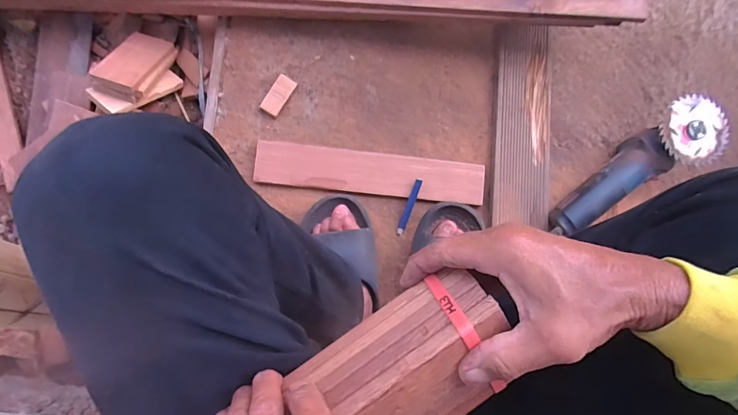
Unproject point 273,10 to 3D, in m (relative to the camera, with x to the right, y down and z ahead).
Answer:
(-0.150, -0.309, 0.618)

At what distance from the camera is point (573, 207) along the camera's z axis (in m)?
0.591

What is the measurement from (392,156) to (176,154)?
0.429m

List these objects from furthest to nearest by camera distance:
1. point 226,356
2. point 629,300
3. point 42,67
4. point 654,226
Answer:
1. point 42,67
2. point 654,226
3. point 226,356
4. point 629,300

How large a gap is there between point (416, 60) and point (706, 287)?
54.7cm

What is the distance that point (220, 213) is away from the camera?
0.230m

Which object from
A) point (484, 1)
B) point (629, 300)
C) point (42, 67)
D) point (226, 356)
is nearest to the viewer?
point (629, 300)

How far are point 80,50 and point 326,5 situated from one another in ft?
1.379

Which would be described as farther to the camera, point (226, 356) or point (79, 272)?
point (226, 356)

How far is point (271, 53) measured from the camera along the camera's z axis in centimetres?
63.5

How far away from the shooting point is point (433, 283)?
25.8 centimetres

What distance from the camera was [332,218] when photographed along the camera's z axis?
22.36 inches

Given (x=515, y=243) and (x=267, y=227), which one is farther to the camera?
(x=267, y=227)

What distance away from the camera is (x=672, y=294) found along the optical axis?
198 mm

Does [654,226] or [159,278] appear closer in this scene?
[159,278]

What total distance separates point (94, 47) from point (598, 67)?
86.0 centimetres

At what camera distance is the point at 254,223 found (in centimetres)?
26.7

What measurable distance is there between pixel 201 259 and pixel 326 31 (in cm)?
53.5

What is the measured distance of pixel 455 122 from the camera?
25.50 inches

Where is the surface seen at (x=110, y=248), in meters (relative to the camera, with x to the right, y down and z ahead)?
(-0.127, 0.020, 0.194)

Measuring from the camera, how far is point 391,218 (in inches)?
24.46

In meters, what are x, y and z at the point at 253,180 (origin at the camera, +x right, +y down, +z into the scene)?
(-0.177, -0.041, 0.601)
